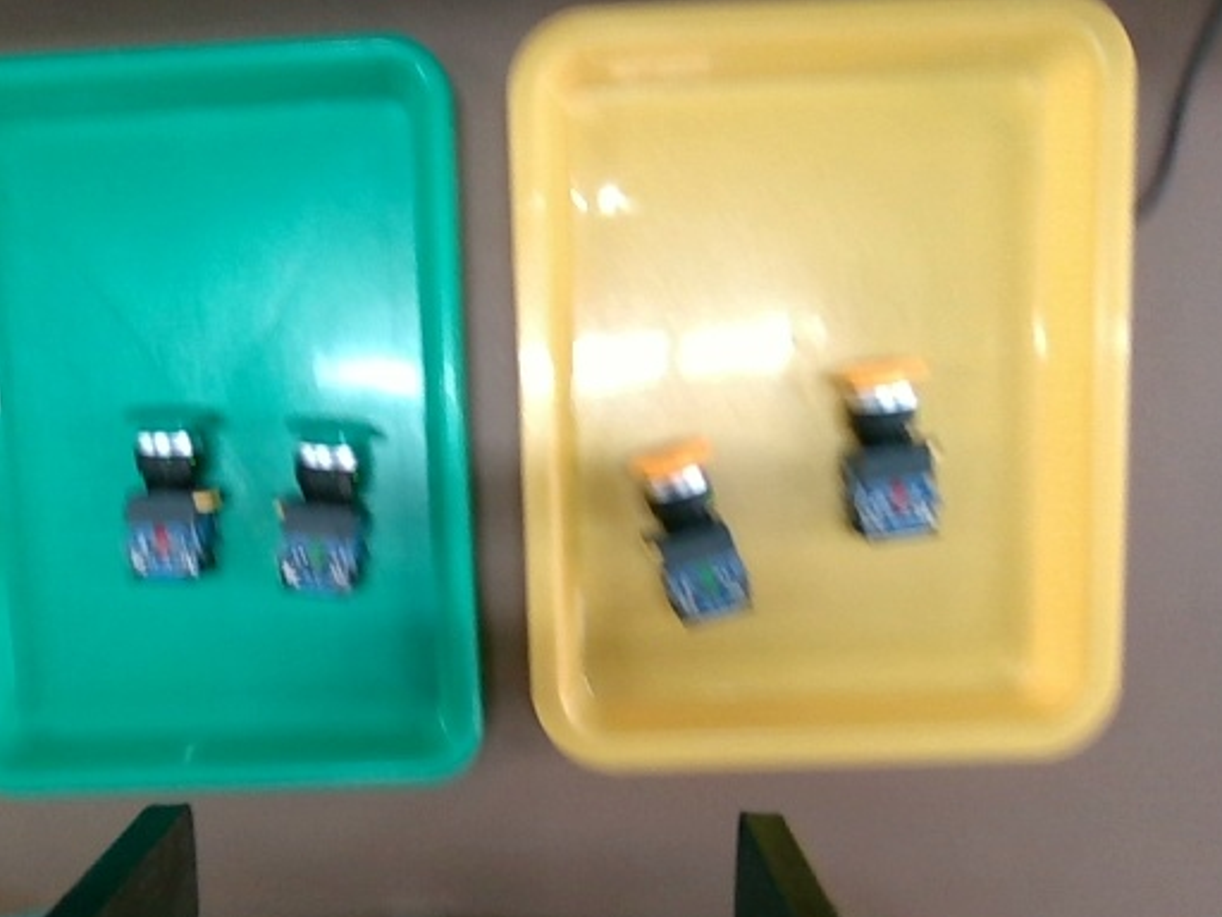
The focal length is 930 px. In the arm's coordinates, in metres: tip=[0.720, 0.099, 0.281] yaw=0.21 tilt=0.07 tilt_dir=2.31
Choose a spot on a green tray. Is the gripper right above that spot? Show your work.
Green tray: at (208, 232)
Where the gripper would land: (528, 597)
Error right in the image ≈ -0.149 m
Error up in the image ≈ 0.171 m
Image right, in the arm's axes = (cos(yaw), sin(yaw)) = (cos(0.21), sin(0.21)) = (0.978, 0.208)
Image up, in the arm's axes = (-sin(yaw), cos(yaw)) = (-0.208, 0.978)
Move = error right · image right + error up · image up = -0.149 · (0.978, 0.208) + 0.171 · (-0.208, 0.978) = (-0.181, 0.136) m
New position = tip + move = (0.720, 0.099) + (-0.181, 0.136) = (0.539, 0.235) m
Distance to move = √((-0.181)² + 0.136²) = 0.226 m
Lined up (within 0.02 m)? 0.226 ≥ 0.02, so no
